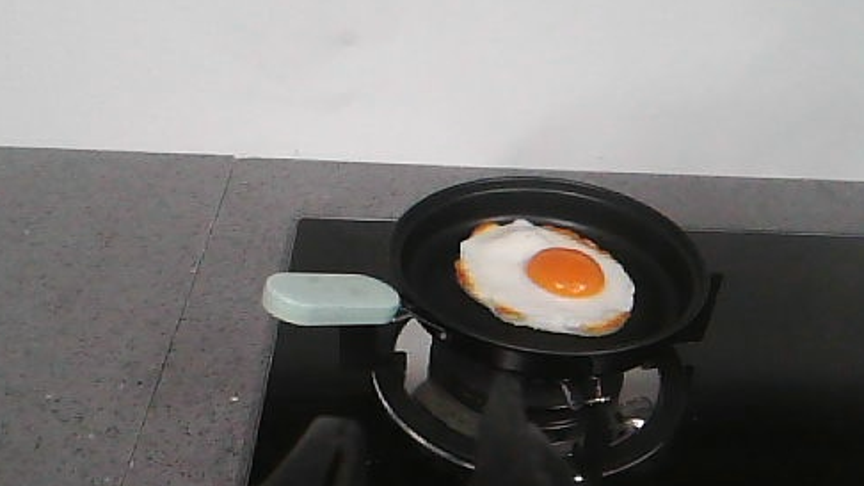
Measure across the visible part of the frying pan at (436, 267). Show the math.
True size: about 15.5 cm
Edge pixels: (392, 268), (708, 286)
Size in pixels = sqrt((708 - 392)^2 + (286 - 268)^2) = 317 px
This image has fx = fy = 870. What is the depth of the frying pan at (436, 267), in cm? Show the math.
Distance from the camera = focal length * true size / size in pixels = 870 * 15.5 / 317 = 42.5 cm
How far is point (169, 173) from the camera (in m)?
0.68
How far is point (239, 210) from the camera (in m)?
0.64
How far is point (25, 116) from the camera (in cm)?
68.6
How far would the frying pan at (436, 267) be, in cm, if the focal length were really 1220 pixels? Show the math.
Distance from the camera = focal length * true size / size in pixels = 1220 * 15.5 / 317 = 59.7 cm
